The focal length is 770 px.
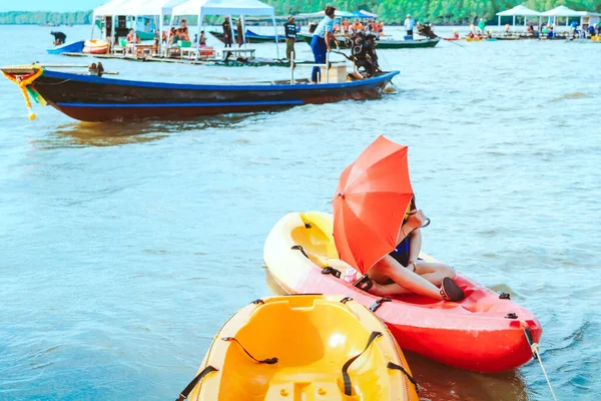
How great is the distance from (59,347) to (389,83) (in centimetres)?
1766

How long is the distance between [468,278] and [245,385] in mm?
1984

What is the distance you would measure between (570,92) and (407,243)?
16.5 m

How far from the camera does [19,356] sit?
5094mm

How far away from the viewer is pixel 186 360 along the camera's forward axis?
5.05m

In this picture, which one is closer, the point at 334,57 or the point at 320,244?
the point at 320,244

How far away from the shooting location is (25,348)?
5.21 metres

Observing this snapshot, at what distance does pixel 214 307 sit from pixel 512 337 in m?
2.47

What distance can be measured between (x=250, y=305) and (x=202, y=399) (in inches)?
37.7

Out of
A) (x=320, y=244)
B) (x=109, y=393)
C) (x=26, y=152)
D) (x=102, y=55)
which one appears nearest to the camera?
(x=109, y=393)

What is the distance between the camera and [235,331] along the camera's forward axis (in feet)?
13.6

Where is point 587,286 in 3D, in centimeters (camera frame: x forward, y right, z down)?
(623, 233, 69)

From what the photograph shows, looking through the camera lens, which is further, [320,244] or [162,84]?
[162,84]

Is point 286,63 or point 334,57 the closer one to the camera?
point 286,63

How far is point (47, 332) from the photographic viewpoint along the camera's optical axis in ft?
18.0

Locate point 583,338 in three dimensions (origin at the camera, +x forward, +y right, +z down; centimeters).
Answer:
(527, 194, 94)

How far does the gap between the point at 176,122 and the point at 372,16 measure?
38024mm

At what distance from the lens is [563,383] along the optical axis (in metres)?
4.69

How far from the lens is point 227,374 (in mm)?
3826

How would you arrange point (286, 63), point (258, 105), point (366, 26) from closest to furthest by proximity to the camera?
point (258, 105) < point (286, 63) < point (366, 26)

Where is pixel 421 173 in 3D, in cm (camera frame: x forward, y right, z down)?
(1066, 167, -37)

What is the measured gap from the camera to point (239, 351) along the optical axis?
409 cm

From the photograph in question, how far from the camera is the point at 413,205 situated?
5191 millimetres
